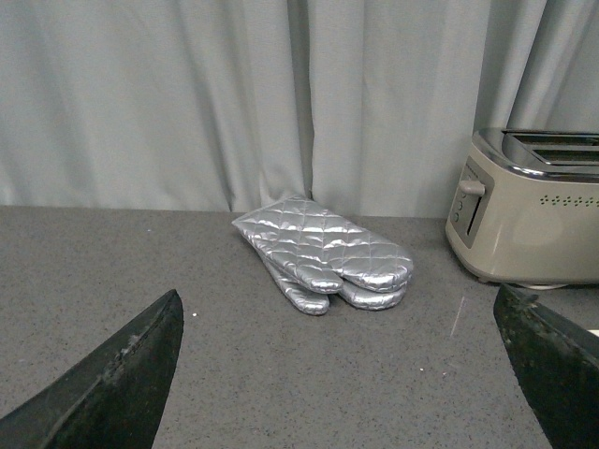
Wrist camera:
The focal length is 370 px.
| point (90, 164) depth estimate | 25.5 inches |
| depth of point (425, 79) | 22.0 inches |
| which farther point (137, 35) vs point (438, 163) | point (438, 163) |
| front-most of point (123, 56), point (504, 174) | point (504, 174) |
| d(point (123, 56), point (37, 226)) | 12.7 inches |
